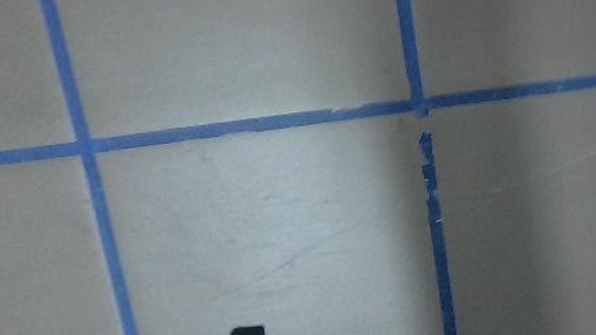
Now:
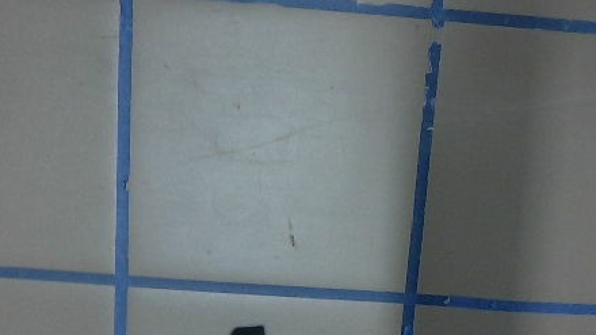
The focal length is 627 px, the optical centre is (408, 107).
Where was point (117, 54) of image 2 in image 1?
[95, 218]
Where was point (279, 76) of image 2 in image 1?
[268, 203]
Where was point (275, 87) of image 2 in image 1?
[267, 214]
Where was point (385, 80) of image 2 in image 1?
[380, 182]
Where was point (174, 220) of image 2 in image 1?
out of view
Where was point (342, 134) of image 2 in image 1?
[347, 247]
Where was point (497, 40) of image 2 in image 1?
[490, 115]
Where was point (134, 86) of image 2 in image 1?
[121, 245]
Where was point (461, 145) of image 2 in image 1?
[475, 230]
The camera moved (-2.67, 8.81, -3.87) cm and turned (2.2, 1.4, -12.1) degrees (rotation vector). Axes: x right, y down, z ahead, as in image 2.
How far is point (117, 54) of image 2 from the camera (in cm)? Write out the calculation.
Same point in image 1: (95, 218)
Lens distortion: small
With the camera's turn undone = (95, 218) rotated by (-2.2, -1.4, 12.1) degrees = (55, 173)
Parallax in y = 173 - 54 = 119 px
Pixels from centre = 173 - 107 = 66 px
Depth = (focal length * move down - pixels from centre * move ahead) / parallax = (627 * 8.81 - 66 * (-3.87)) / 119 = (5523.87 - (-255.42)) / 119 = 5779.29 / 119 = 48.6 cm
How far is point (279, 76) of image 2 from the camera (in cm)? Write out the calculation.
Same point in image 1: (268, 203)
Lens distortion: small
With the camera's turn undone = (268, 203) rotated by (-2.2, -1.4, 12.1) degrees = (231, 195)
Parallax in y = 195 - 76 = 119 px
Pixels from centre = 195 - 107 = 88 px
Depth = (focal length * move down - pixels from centre * move ahead) / parallax = (627 * 8.81 - 88 * (-3.87)) / 119 = (5523.87 - (-340.56)) / 119 = 5864.43 / 119 = 49.3 cm
